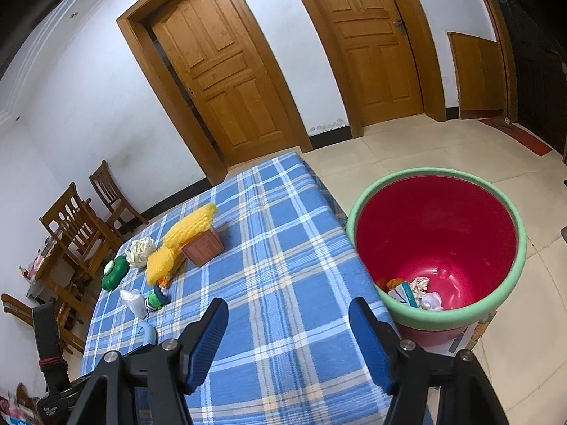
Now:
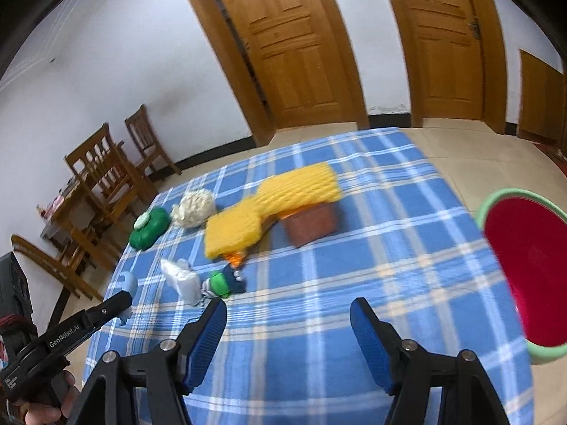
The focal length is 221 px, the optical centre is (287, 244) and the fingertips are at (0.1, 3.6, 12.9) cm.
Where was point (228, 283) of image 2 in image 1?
[158, 298]
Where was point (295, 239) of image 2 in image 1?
[196, 261]
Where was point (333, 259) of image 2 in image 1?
[219, 270]
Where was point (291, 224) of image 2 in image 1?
[188, 251]
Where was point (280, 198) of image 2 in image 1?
[176, 235]
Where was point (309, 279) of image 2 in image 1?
[204, 286]
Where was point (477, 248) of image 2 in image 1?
[329, 236]
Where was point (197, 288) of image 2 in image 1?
[142, 305]
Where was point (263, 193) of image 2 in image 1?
[169, 233]
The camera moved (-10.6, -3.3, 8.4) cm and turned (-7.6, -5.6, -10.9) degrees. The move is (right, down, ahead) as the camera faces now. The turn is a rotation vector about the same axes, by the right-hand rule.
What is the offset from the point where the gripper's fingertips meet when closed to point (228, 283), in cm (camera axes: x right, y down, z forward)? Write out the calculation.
Match in image 1: (158, 298)
Lens distortion: too large to triangulate
Estimated depth ~ 20.7 cm
Right of the camera ~ -5.8 cm
Down from the camera ~ 3.8 cm
From the fingertips = (right, down, depth) - fingertips = (-5.8, 3.8, 20.7) - (0.1, 3.6, 12.9) = (-5.9, 0.2, 7.8) cm
If I closed now, would that point be between the fingertips? no
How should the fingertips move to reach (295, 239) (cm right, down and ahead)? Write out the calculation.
Match in image 1: (196, 261)
Lens distortion: too large to triangulate
Estimated depth ~ 21.7 cm
Right of the camera = (x - centre x) * depth / focal length = (295 - 287) * 21.7 / 221 = 0.8 cm
Down from the camera = (y - centre y) * depth / focal length = (239 - 244) * 21.7 / 221 = -0.5 cm
From the fingertips = (right, down, depth) - fingertips = (0.8, -0.5, 21.7) - (0.1, 3.6, 12.9) = (0.7, -4.1, 8.8) cm
If I closed now, would that point be between the fingertips? no
